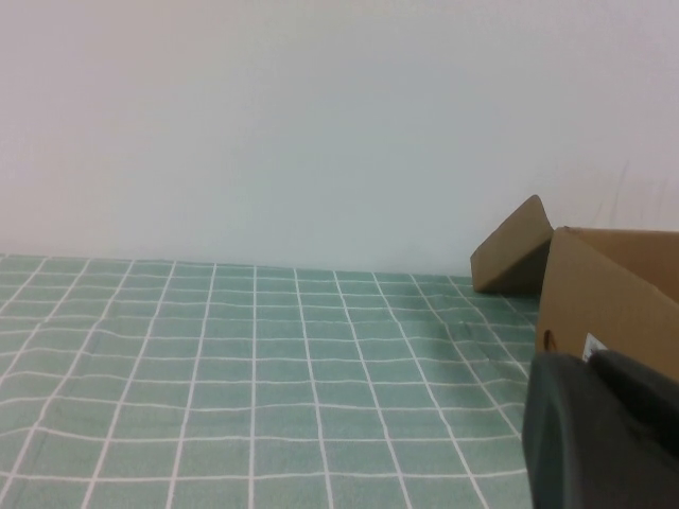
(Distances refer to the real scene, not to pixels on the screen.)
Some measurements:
Measure point [312, 293] to point [609, 366], straight line. They're about 57.6 cm apart.
Estimate the camera's range to point [366, 178]. Its depth is about 70.2 cm.
From the camera, how far is point [312, 293]? Maybe 67.6 cm.
depth of point [138, 458] Maybe 40.7 cm.
Guess how far point [162, 239] is from the lens. It's 71.9 cm away.
Estimate how far from the lens point [284, 323] is. That's 60.2 cm.
